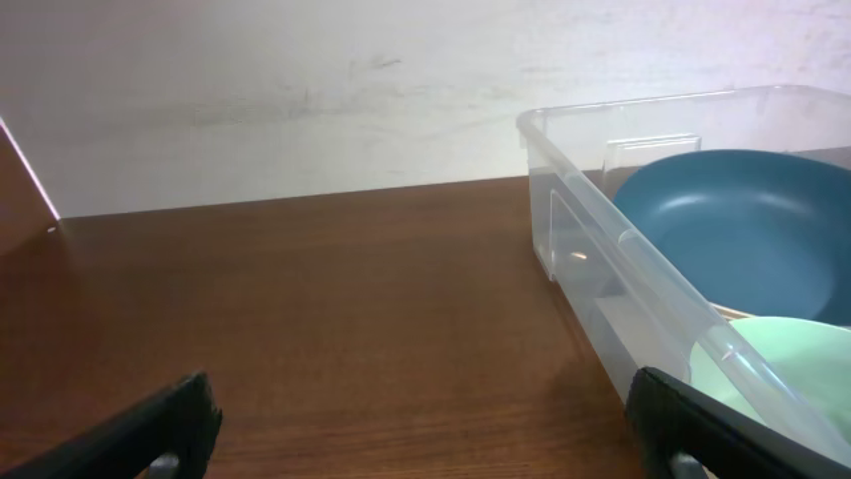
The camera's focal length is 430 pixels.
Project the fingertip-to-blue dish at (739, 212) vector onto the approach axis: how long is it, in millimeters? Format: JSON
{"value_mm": 288}
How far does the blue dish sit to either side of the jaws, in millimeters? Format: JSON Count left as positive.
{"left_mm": -282}
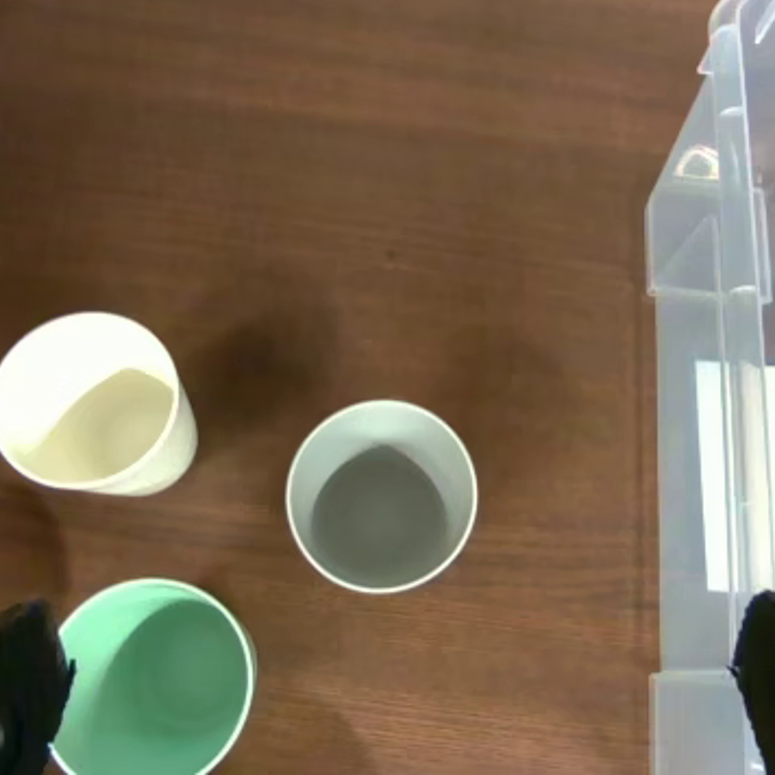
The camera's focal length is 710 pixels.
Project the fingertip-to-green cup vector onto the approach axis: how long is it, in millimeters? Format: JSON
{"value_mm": 175}
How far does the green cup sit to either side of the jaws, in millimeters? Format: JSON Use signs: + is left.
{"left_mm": 120}
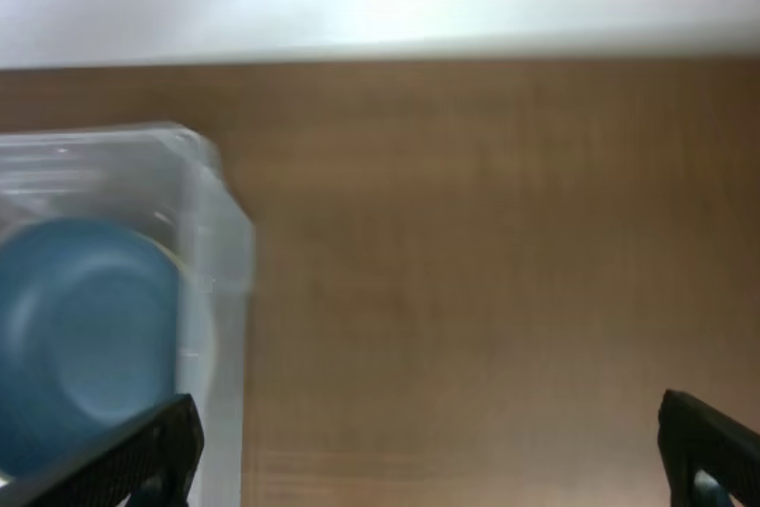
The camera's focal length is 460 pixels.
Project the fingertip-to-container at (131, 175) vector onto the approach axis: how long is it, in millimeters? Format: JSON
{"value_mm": 267}
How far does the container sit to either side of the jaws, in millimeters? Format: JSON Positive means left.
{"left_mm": 222}
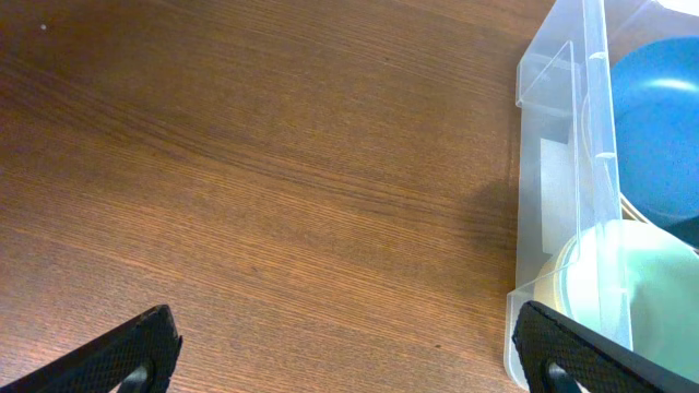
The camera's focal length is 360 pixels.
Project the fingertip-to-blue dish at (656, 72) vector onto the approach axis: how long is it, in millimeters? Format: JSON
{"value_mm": 289}
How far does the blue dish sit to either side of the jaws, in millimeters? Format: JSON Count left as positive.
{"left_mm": -296}
